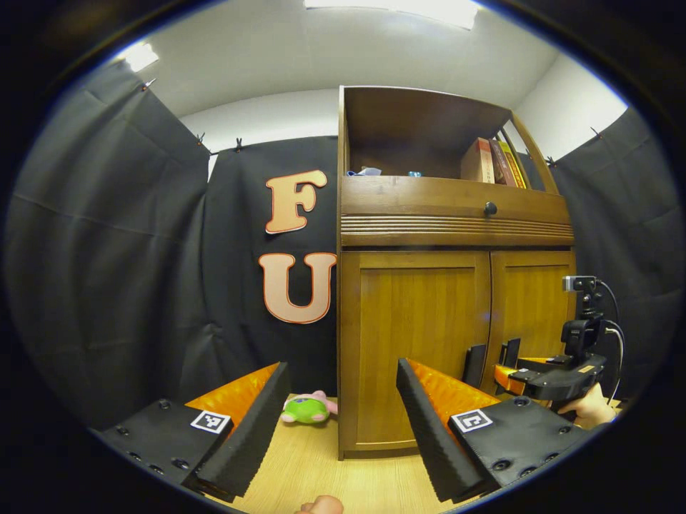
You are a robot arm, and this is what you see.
### Estimate the real-world distance between the surface at (239,126) and the surface at (291,345).
Roughly 1741 millimetres.

### Camera distance of the surface at (501,194)?
Roughly 388 millimetres.

### Give me the range from the camera to the surface at (357,380).
Roughly 357 millimetres.

### How far off is the surface at (295,155) from whoever took this picture?
Roughly 1088 millimetres.

### Compared to the surface at (537,243), how much farther from the lens is the surface at (209,312)?
Roughly 465 millimetres.

### Can you tell me whether the surface at (291,345) or the surface at (239,126) is closer to the camera?
The surface at (291,345).

